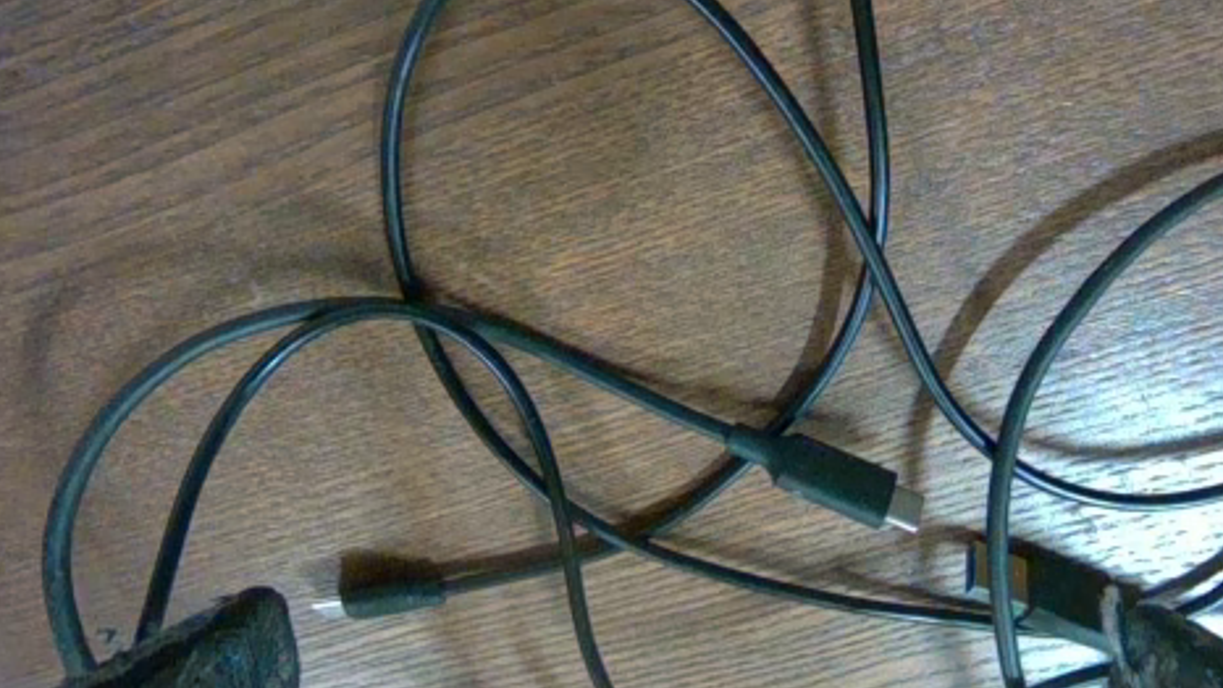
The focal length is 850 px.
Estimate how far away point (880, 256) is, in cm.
16.4
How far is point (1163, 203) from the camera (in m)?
0.17
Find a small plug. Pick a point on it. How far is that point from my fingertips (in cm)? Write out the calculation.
Where the fingertips would meet: pixel (709, 641), depth ≈ 9.5 cm
Small plug: pixel (820, 473), depth ≈ 17.4 cm
Ahead = object depth - fingertip depth = 17.4 - 9.5 = 7.9 cm
Right of the fingertips ≈ 2.2 cm
Down from the fingertips ≈ -0.5 cm
Total distance = √(ahead² + right² + down²) = √(7.9² + 2.2² + (-0.5)²) = 8.2 cm
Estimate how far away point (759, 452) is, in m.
0.18
